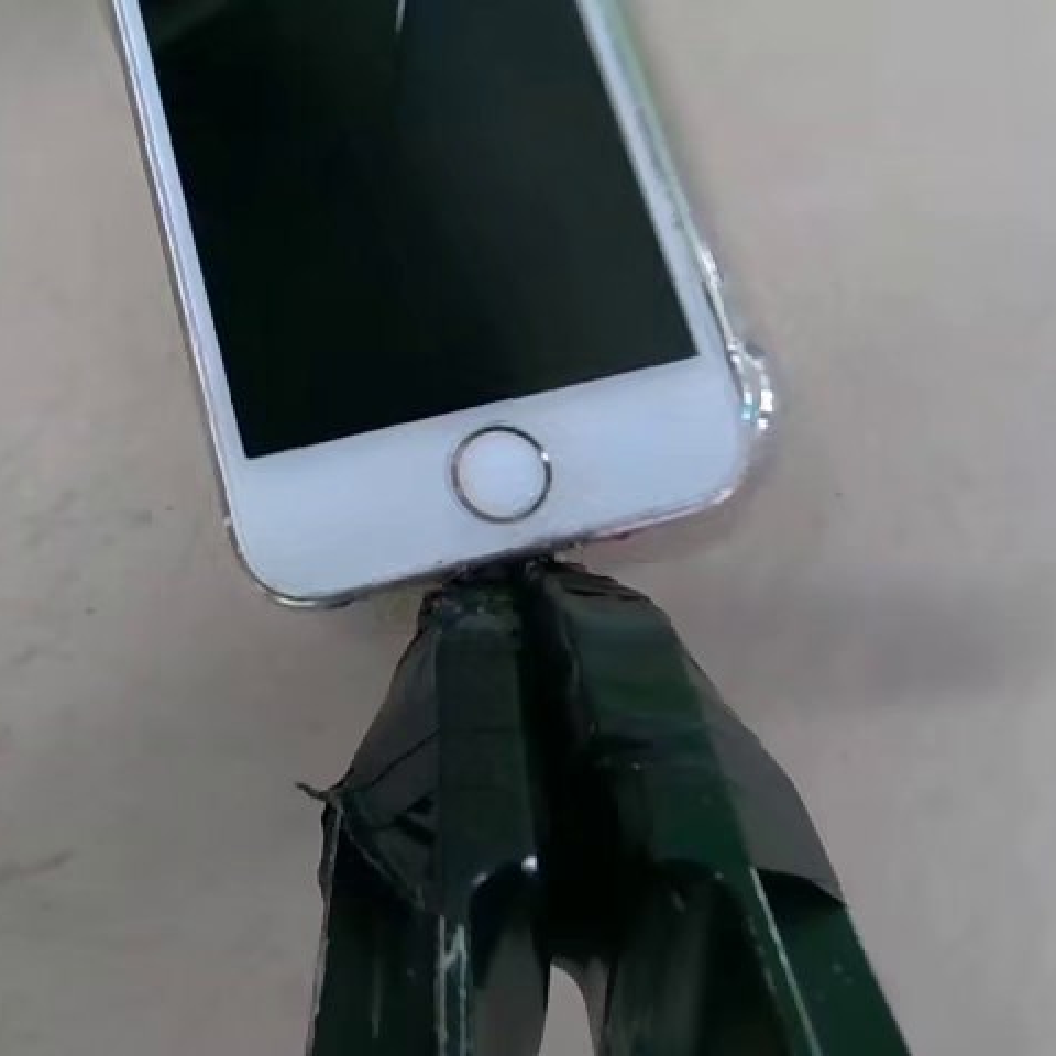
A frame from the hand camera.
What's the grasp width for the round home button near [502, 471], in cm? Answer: 1.1 centimeters
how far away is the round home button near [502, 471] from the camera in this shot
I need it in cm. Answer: 9.5 centimeters
